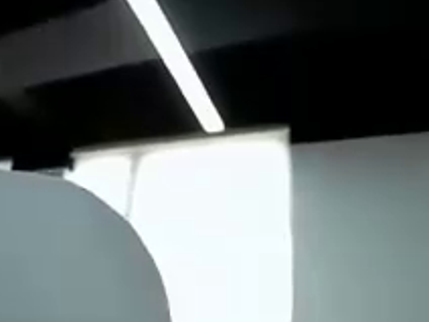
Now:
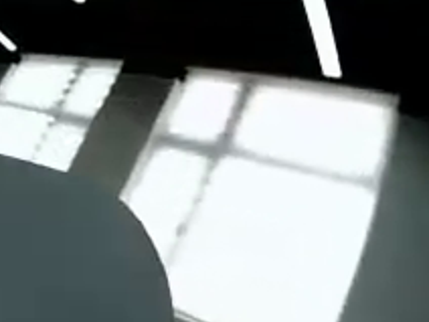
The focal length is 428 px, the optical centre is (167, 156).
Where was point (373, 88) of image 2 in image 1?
[260, 124]
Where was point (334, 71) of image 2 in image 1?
[215, 125]
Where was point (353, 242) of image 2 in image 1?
[279, 279]
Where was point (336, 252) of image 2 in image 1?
[266, 294]
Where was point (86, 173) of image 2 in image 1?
hidden
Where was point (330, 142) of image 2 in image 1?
[230, 190]
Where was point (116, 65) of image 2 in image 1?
[5, 165]
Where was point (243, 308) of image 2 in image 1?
out of view
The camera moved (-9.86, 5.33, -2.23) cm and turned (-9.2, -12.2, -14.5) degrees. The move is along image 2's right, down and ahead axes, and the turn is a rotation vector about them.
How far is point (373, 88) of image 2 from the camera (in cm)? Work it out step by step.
Match in image 1: (260, 124)
Lens distortion: too large to triangulate
Depth: about 275.1 cm
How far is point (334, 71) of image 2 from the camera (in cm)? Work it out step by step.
Match in image 1: (215, 125)
Lens distortion: too large to triangulate
Depth: about 242.5 cm
